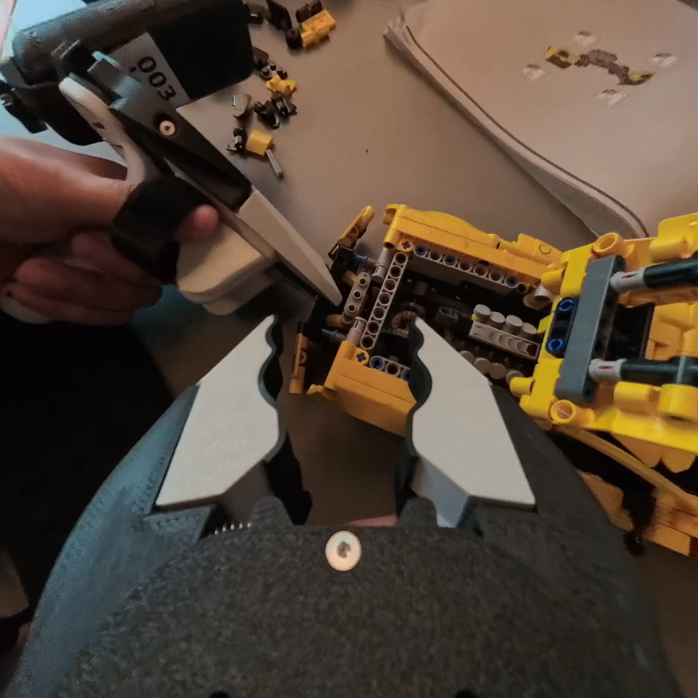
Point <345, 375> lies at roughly 0.14 m from the camera.
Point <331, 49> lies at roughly 0.24 m from the camera.
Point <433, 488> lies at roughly 0.07 m from the camera.
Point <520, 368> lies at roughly 0.14 m from the camera.
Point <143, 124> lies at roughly 0.11 m from the camera.
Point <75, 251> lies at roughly 0.13 m from the camera.
